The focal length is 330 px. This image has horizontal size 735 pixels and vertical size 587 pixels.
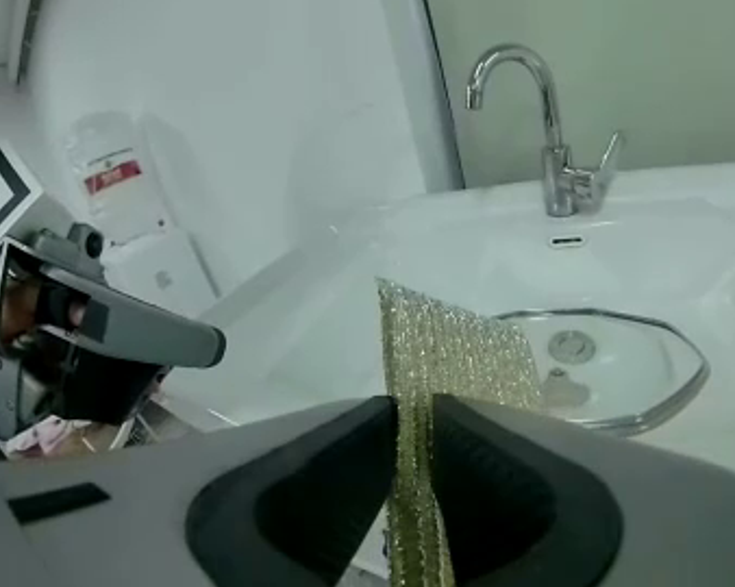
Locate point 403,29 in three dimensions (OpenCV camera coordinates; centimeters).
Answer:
(5.8, -50.9, 50.7)

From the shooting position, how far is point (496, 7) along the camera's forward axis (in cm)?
46.1

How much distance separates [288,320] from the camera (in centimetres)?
45.1

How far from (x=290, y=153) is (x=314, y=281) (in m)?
0.384

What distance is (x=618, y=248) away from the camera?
39.0 cm

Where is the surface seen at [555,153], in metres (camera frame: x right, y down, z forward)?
(0.276, -0.201, 0.402)

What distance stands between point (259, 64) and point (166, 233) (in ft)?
2.518

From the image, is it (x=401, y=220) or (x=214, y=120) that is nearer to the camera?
(x=401, y=220)

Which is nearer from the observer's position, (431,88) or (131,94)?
(431,88)

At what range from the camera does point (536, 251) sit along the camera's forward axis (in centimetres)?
45.6

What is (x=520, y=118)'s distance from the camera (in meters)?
0.560

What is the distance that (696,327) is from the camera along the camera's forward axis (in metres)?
0.323

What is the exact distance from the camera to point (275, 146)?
2.468ft

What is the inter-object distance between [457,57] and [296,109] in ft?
1.231

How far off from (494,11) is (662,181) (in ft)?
1.504

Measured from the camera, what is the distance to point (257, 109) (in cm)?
72.2

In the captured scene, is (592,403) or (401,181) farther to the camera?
(401,181)

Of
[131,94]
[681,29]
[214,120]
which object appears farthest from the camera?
[131,94]

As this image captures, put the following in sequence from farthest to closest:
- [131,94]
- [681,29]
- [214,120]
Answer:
[131,94], [214,120], [681,29]

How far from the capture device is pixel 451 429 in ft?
0.333

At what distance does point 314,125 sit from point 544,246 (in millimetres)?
538

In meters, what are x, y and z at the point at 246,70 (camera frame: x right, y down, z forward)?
(-0.313, -0.531, 0.676)

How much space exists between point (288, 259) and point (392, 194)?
0.249 m
